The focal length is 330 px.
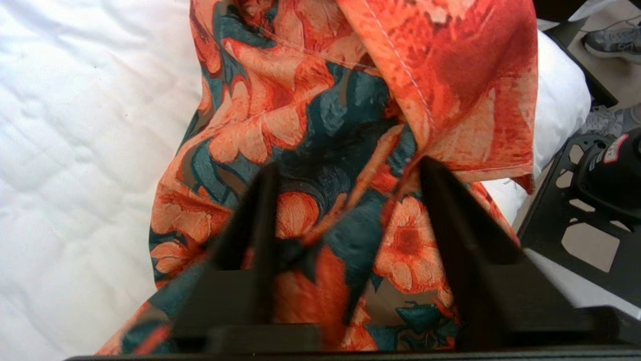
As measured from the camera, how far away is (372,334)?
303 millimetres

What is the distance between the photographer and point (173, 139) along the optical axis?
317mm

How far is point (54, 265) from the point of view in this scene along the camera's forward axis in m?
0.27

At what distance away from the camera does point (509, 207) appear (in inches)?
15.89

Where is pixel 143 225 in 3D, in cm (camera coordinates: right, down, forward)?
(-16.4, 3.7, 29.6)

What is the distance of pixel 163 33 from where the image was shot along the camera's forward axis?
340 millimetres

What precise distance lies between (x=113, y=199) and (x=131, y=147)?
5.2 cm

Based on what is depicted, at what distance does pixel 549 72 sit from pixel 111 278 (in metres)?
0.58

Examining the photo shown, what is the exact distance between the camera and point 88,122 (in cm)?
30.5

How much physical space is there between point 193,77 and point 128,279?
0.20m

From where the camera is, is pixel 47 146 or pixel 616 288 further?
pixel 616 288

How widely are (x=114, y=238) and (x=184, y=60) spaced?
0.19m

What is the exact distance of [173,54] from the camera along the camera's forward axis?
0.34 meters

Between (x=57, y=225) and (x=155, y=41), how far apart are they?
7.96 inches

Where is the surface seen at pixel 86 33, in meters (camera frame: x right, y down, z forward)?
(-0.239, -0.153, 0.324)

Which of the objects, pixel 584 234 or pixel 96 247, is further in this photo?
pixel 584 234

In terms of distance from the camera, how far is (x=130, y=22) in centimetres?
33.5

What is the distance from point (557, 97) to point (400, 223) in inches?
12.60

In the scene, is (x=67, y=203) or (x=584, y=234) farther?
(x=584, y=234)

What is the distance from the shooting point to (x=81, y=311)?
0.883 feet

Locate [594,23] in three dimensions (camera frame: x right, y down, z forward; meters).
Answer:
(1.137, -0.674, 1.342)
